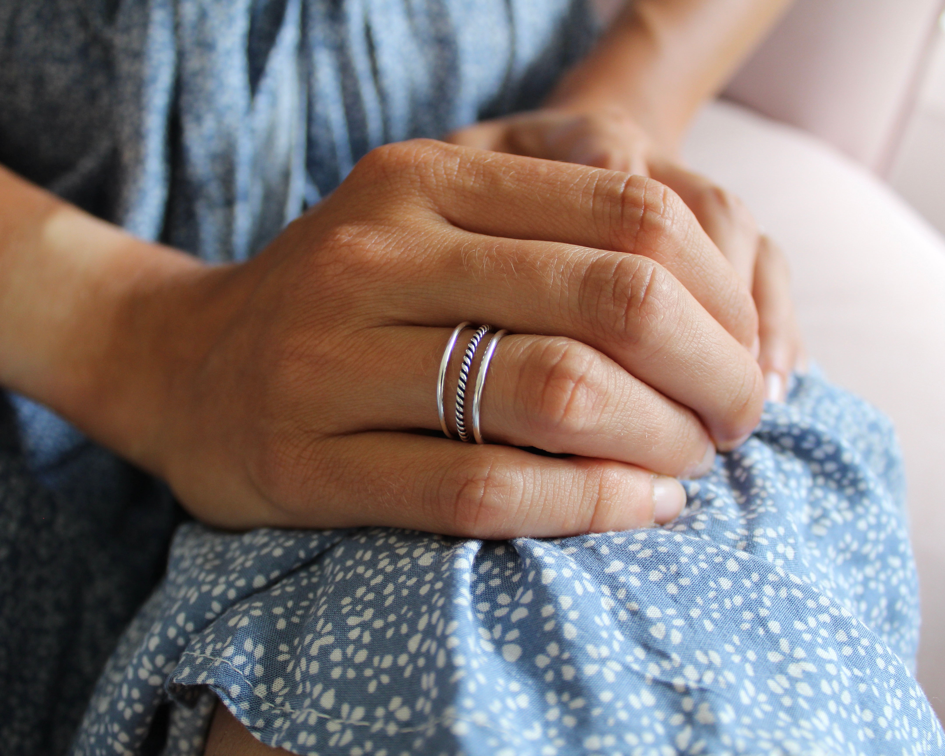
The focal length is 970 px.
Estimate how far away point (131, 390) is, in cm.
19.5
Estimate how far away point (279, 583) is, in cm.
15.8
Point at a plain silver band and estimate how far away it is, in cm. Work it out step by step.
Position in the image: (481, 384)
Endpoints: (475, 441), (503, 328)
Size in pixels = √((503 - 475)² + (441 - 328)²) = 116 px
Real size ≈ 1.7 cm
Distance from the camera = focal length · real size / size in pixels = 970 · 1.7 / 116 = 14.2 cm
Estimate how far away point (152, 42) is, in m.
0.203
